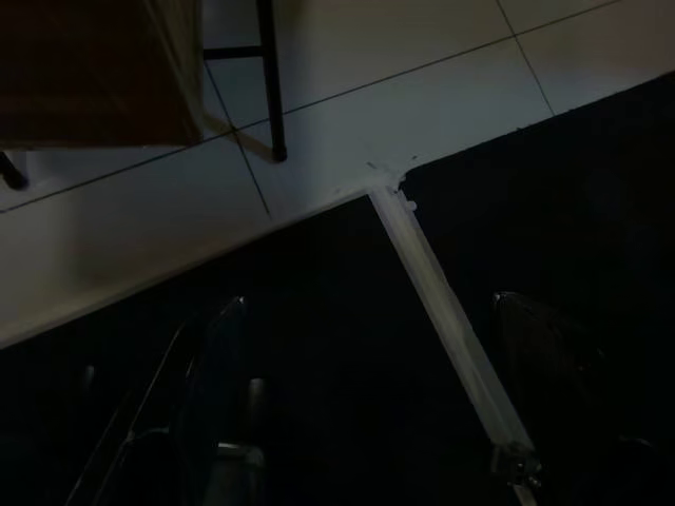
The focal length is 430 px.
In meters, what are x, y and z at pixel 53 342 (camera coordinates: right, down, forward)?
(-0.462, 0.147, 0.676)

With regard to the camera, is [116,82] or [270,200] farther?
[270,200]

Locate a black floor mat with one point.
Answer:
[315,316]

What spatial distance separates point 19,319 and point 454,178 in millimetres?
783

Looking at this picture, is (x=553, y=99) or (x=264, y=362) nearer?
(x=264, y=362)

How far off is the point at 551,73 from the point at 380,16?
368 millimetres

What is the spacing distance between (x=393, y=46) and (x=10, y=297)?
2.673 feet

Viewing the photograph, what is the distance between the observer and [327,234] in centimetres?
75.7

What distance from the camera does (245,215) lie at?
746 mm

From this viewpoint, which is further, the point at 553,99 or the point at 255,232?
the point at 553,99

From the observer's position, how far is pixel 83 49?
187 millimetres

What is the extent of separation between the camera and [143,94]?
0.227m

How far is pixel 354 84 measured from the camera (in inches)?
31.99

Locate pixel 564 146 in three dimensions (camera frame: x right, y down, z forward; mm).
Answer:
(449, -210, 844)

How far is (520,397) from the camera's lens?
0.093 metres

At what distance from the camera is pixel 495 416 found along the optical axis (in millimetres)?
736

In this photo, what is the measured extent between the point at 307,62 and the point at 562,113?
0.522m

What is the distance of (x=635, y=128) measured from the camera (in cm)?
86.9
